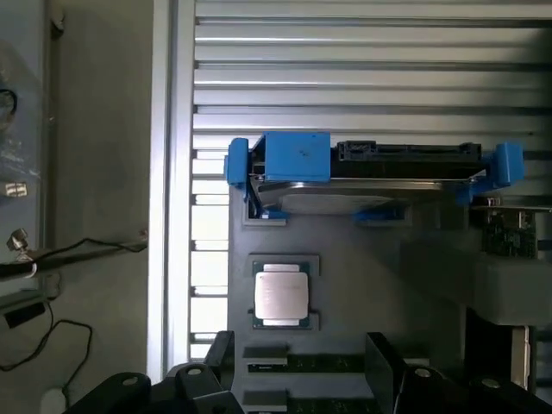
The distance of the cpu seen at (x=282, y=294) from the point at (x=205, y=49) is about 22.0 centimeters.
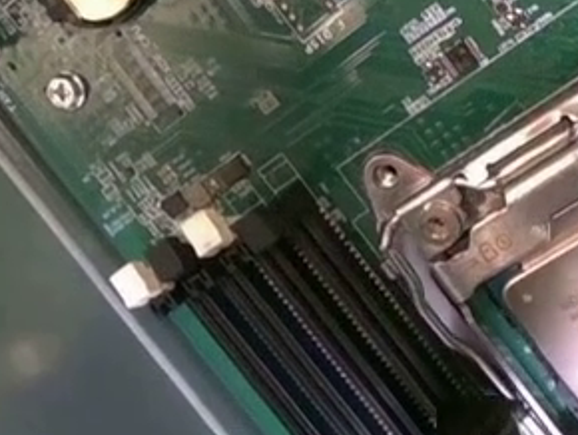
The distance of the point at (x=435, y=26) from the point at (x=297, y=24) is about 2.7 centimeters.
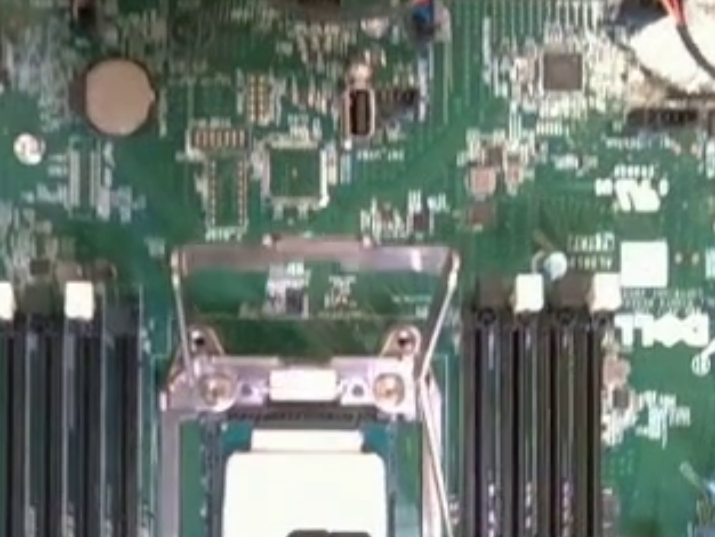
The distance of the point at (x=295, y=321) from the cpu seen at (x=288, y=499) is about 4.7 centimeters.
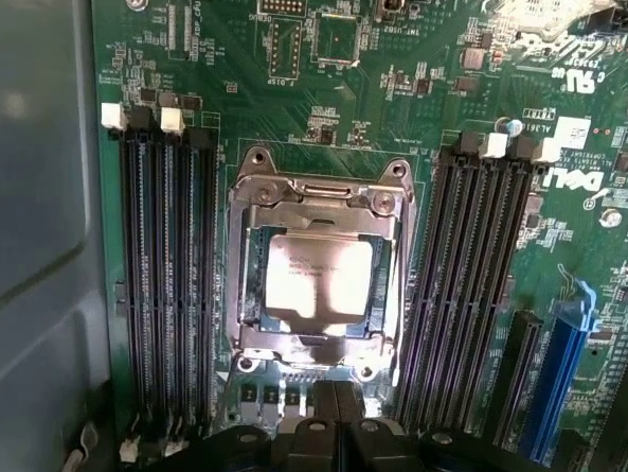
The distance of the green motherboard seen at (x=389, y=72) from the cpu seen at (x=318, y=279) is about 8.5 centimeters.
